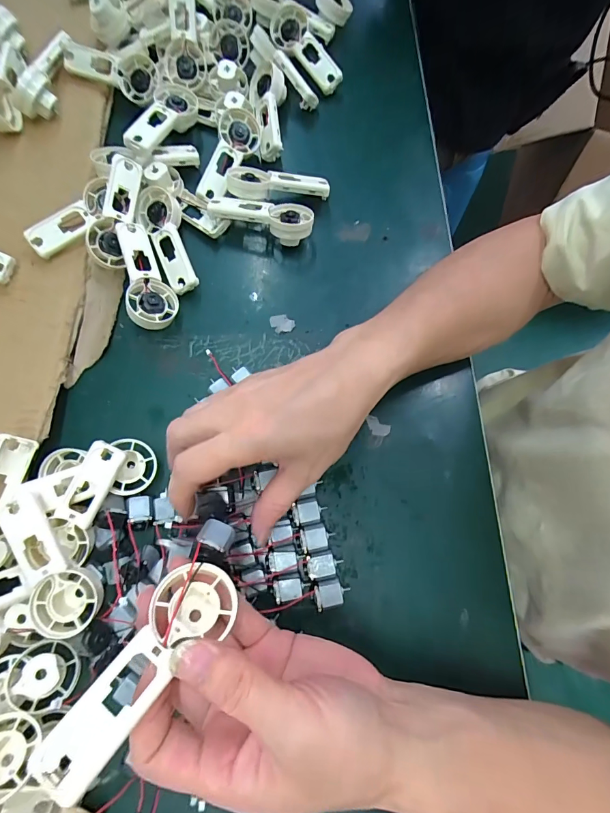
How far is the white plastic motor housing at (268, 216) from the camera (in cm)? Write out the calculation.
Endpoints: (208, 213), (314, 223)
True span ≈ 9.6 cm
Apparent span = sqrt((314 - 208)^2 + (223 - 213)^2) = 106 px
Focal length ≈ 390 px
Distance = focal length * true span / apparent span = 390 * 9.6 / 106 = 35.3 cm
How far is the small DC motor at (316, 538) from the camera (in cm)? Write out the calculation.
Endpoints: (314, 525), (314, 553)
True span ≈ 2.1 cm
Apparent span = 553 - 525 = 28 px
Distance = focal length * true span / apparent span = 390 * 2.1 / 28 = 29.2 cm
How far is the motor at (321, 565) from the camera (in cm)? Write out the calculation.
Endpoints: (306, 567), (336, 567)
True span ≈ 2.2 cm
Apparent span = 336 - 306 = 30 px
Distance = focal length * true span / apparent span = 390 * 2.2 / 30 = 28.6 cm
